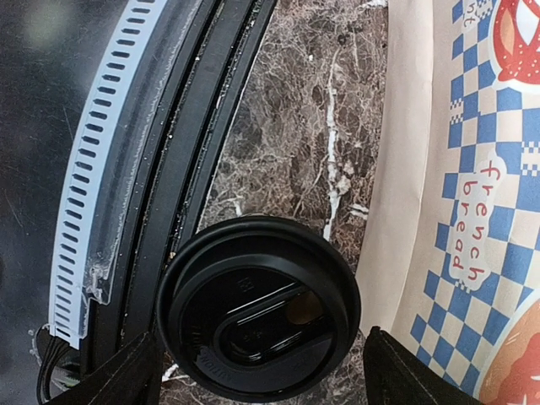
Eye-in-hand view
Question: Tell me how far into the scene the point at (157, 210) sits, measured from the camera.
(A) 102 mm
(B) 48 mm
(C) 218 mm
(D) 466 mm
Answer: C

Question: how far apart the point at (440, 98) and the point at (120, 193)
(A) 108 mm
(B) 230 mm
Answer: B

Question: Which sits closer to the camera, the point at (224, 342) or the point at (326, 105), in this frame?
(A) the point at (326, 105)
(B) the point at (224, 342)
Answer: B

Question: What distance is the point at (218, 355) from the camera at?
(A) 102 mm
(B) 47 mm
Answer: A

